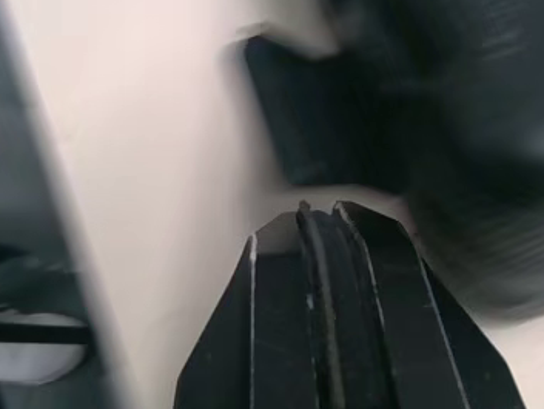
**Question:** Along the viewing direction, how far away is point column 151, row 116 in meters?
**Answer:** About 0.151m.

**Question:** How distant is point column 313, row 389 from point column 480, row 369 in meters?
**Answer:** About 0.018m.

**Question:** Please tell me the depth of point column 480, row 369 as seen from the camera. [meters]
**Answer:** About 0.063m.

**Question:** Say the depth of point column 157, row 153. [meters]
**Answer:** About 0.146m.

**Question:** In this picture, how far from the camera is point column 484, row 5 in meters?
**Answer:** About 0.064m.

